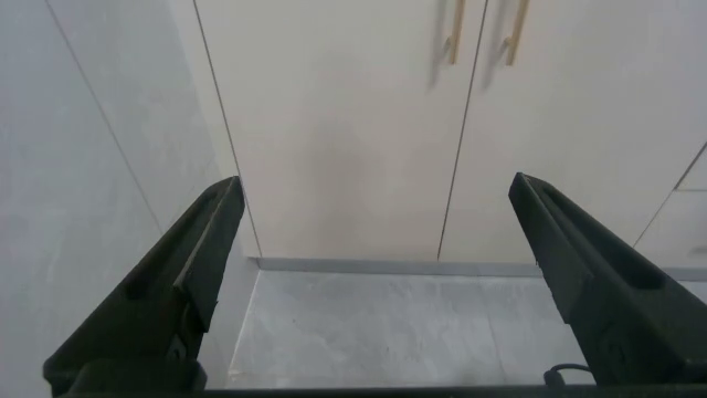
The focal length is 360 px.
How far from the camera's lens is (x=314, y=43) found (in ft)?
1.783

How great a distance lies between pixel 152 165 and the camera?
49.1cm

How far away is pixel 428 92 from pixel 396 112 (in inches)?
2.42

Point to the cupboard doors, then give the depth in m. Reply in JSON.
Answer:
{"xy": [343, 133], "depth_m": 0.642}

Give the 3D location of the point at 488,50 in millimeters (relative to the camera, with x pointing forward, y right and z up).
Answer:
(542, 210, 233)

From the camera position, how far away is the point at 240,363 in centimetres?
77.8

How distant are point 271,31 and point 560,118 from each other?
0.501m

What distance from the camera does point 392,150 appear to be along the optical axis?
0.664 m

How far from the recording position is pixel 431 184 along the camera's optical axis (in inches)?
28.05

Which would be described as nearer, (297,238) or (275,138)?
(275,138)

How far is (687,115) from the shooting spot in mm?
609

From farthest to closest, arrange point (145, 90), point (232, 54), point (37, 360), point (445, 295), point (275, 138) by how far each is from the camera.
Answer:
point (445, 295) → point (275, 138) → point (232, 54) → point (145, 90) → point (37, 360)

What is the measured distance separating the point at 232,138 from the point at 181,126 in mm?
106

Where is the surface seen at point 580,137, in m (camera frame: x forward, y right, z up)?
(0.640, 0.414, 0.119)

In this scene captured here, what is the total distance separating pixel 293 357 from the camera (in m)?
0.784

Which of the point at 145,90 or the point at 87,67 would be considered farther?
the point at 145,90

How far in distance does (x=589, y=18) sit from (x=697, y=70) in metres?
0.215

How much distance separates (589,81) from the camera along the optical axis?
0.572 metres
